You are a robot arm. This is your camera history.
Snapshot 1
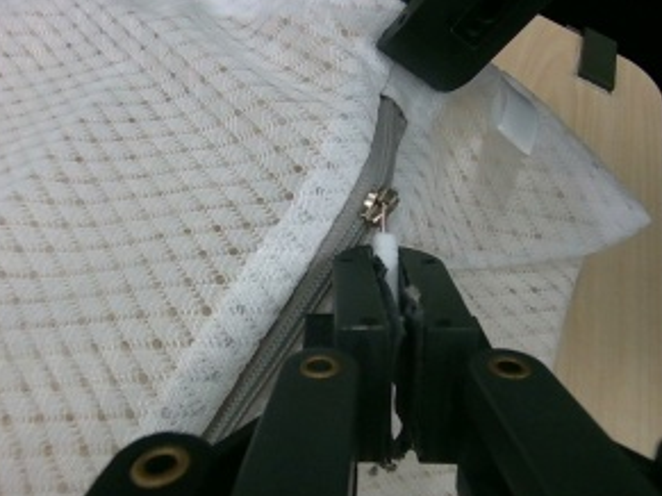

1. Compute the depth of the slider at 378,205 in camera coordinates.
0.134 m from the camera.
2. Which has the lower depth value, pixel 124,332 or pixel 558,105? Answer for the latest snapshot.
Pixel 124,332 is closer.
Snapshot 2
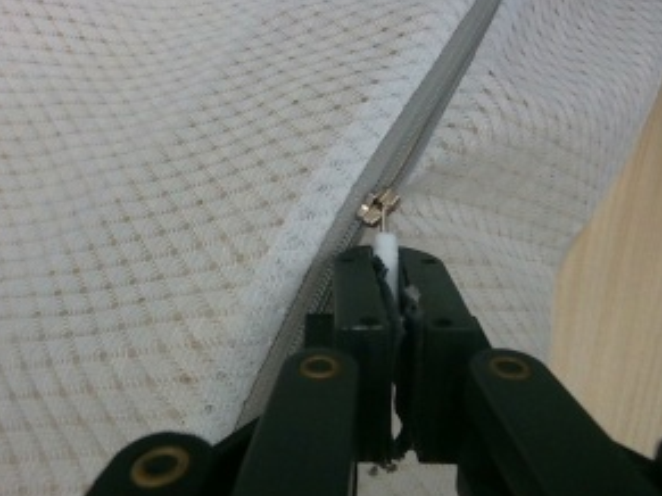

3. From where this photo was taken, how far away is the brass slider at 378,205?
Maybe 0.132 m.
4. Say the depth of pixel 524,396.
Estimated at 0.063 m.
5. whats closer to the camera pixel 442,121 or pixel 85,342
Pixel 85,342 is closest.
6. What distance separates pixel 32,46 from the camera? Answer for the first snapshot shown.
I'd say 0.177 m.
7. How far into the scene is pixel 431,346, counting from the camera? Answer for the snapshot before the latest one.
Looks like 0.073 m.
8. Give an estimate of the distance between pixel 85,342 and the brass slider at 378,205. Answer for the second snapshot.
roughly 0.091 m
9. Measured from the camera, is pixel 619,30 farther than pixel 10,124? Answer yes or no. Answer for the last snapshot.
Yes
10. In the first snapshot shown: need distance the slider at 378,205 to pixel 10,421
~0.107 m
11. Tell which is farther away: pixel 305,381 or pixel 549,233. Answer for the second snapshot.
The more distant is pixel 549,233.
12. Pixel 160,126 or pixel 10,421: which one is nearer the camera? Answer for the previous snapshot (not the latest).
Pixel 10,421, it seems.
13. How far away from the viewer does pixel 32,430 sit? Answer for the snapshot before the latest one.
I'd say 0.121 m.
